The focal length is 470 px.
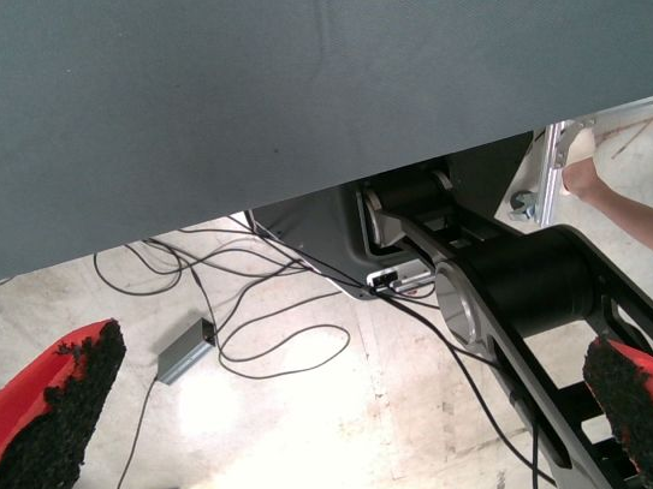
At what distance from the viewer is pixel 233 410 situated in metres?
1.85

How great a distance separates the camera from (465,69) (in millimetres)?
255

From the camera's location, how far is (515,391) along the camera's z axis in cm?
50.7

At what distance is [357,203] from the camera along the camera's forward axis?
95.5cm

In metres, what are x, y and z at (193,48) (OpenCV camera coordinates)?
(-0.062, -0.091, 0.212)

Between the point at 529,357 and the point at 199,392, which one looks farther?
the point at 199,392

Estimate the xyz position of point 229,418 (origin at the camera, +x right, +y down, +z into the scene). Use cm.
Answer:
(-39.0, 69.8, 187.5)

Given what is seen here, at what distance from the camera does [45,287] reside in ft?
4.31

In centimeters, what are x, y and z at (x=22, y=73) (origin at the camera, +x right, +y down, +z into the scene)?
(-13.4, -7.5, 19.9)

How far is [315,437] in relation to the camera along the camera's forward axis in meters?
2.12

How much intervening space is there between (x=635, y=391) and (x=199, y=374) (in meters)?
1.74

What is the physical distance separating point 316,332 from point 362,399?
0.51 meters

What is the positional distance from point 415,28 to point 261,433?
6.553 ft

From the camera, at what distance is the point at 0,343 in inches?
54.29

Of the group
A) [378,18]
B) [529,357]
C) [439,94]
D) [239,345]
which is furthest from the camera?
[239,345]

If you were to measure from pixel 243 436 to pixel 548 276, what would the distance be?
1.71m

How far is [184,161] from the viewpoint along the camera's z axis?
0.793ft

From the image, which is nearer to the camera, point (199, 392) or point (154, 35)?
point (154, 35)

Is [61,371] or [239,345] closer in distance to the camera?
[61,371]

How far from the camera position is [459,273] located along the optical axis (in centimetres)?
57.8

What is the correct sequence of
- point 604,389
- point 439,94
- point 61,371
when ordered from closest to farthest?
1. point 61,371
2. point 604,389
3. point 439,94

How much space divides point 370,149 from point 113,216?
0.481 ft

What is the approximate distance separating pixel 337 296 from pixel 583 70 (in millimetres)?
1399
